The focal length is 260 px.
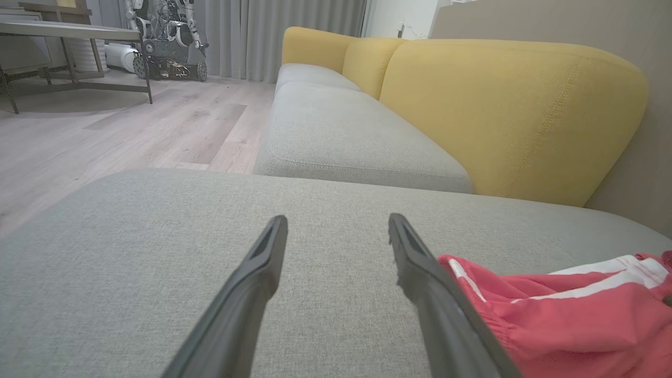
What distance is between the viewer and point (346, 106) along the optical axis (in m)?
0.981

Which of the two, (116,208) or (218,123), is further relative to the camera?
(218,123)

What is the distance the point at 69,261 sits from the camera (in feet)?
0.708

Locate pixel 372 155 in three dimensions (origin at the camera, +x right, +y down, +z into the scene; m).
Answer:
(0.089, -0.110, 0.627)

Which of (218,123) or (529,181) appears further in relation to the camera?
(218,123)

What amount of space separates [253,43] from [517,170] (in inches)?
137.20

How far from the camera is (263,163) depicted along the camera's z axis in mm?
596

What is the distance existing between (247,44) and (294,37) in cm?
99.7

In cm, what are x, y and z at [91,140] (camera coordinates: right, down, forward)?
(-118.9, -28.8, 119.4)

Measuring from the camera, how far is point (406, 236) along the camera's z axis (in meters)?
0.090

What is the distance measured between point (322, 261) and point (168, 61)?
325.9 centimetres

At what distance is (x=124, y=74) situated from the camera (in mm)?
2528

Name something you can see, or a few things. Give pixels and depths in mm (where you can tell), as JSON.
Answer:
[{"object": "garment", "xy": [566, 309]}, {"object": "table", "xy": [68, 31], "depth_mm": 1280}]

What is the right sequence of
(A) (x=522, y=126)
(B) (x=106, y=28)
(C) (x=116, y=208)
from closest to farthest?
(C) (x=116, y=208) → (A) (x=522, y=126) → (B) (x=106, y=28)

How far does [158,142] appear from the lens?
4.257 ft

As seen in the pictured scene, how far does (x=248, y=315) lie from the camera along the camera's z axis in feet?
0.220

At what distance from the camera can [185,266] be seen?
0.225 meters

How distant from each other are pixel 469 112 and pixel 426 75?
0.360 metres
